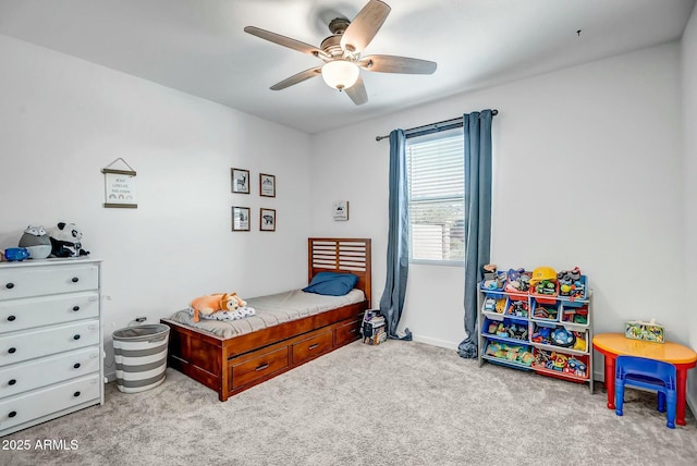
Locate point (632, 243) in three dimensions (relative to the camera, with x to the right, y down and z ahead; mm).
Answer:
(2215, 81, 2621)

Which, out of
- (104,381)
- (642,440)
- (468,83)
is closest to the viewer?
(642,440)

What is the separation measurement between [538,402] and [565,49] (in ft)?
8.62

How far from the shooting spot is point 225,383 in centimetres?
250

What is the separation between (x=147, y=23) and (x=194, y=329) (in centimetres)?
226

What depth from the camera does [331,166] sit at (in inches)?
178

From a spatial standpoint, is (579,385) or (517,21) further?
(579,385)

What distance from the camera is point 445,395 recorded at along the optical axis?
2523 millimetres

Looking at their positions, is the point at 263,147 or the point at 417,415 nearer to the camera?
the point at 417,415

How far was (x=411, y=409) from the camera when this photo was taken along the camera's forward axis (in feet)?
7.65

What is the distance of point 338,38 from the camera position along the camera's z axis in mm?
2061

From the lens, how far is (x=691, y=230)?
2252 millimetres

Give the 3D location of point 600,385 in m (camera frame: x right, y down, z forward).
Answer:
(1.99, 1.21, 2.65)

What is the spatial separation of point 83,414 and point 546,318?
3488 millimetres

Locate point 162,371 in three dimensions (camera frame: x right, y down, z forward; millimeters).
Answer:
(-1515, 1133, 2738)

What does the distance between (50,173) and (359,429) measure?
292 centimetres

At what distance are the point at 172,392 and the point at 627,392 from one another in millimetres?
3483

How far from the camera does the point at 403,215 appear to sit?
3.74 meters

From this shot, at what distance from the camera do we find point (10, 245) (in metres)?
2.37

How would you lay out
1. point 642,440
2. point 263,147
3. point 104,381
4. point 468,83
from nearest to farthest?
1. point 642,440
2. point 104,381
3. point 468,83
4. point 263,147

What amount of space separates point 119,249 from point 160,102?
4.63ft

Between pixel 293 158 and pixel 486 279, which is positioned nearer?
pixel 486 279

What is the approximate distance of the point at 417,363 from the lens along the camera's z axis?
10.4 feet
